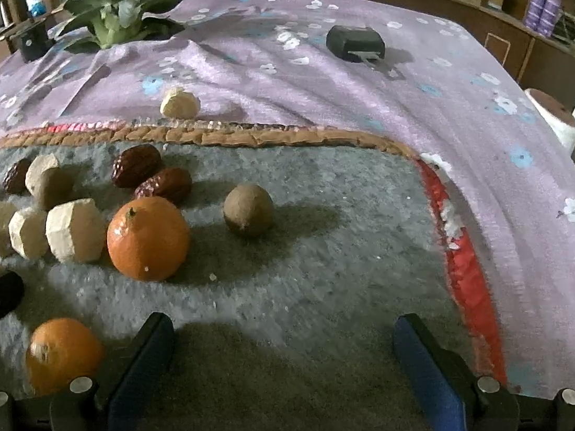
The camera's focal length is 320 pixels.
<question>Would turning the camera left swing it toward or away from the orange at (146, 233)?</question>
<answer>Toward</answer>
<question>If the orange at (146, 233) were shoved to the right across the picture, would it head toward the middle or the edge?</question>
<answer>The middle</answer>
